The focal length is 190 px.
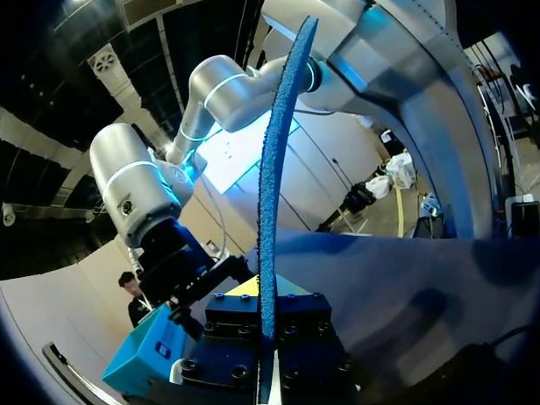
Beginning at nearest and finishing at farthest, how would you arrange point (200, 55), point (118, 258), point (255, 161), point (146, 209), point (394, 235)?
point (146, 209) → point (394, 235) → point (255, 161) → point (118, 258) → point (200, 55)

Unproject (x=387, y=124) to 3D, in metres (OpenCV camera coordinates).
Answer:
(0.372, -0.251, 0.466)

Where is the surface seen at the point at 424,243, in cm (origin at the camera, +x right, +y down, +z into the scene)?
(27.1, 7.0, 23.4)

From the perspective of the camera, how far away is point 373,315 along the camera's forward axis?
0.208m

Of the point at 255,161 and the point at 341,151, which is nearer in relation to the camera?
the point at 255,161

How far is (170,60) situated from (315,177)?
12.402 ft

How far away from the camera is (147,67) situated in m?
2.463

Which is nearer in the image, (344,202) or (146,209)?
(146,209)

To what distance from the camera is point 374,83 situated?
280 millimetres

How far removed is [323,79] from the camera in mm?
415

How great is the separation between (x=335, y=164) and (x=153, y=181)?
249.6 cm

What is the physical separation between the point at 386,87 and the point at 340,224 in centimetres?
208.3

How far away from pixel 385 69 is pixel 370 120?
8.626ft

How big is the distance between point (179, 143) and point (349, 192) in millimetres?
2279

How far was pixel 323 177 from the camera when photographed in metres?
2.397

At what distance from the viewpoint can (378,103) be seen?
15.62 inches

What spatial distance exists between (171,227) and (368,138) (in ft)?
9.679

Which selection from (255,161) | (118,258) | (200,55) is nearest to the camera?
(255,161)

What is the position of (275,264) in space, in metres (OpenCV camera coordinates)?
(0.020, 0.220, 0.635)

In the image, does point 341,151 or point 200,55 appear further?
point 200,55

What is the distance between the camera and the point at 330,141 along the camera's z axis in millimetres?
2366

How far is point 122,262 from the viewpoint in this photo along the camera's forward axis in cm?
198.7

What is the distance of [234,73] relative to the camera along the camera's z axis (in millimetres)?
317
